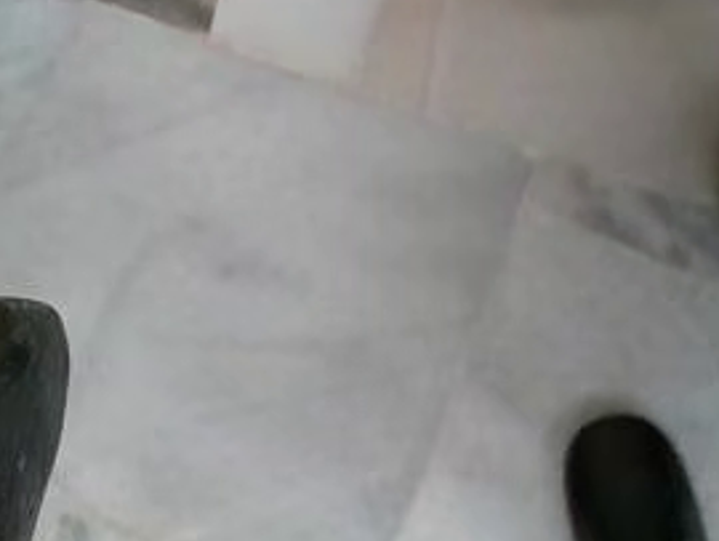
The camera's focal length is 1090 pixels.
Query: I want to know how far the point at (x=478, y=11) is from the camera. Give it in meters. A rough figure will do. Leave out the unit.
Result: 0.69
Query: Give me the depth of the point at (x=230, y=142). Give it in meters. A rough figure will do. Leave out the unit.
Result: 0.70
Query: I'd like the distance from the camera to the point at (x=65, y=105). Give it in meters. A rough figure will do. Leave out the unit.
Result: 0.73
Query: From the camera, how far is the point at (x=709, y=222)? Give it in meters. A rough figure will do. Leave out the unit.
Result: 0.64
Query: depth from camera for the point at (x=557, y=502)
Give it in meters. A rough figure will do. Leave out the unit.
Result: 0.64
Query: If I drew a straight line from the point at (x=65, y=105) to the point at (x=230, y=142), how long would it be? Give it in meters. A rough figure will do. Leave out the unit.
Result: 0.12
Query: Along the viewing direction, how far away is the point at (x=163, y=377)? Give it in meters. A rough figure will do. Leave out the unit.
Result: 0.69
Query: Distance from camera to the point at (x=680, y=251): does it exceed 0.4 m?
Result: Yes.
